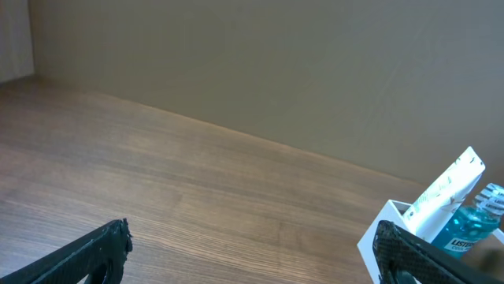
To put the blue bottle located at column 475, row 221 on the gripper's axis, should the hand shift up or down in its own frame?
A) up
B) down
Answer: B) down
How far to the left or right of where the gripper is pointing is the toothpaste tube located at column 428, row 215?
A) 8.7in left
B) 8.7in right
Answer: B) 8.7in right
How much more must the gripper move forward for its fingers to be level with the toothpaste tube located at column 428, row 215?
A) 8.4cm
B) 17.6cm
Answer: B) 17.6cm
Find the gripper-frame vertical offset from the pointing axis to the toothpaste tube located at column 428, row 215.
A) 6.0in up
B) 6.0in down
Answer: B) 6.0in down
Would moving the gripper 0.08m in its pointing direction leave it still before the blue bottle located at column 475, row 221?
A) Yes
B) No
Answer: A) Yes
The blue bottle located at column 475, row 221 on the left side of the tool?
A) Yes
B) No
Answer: B) No
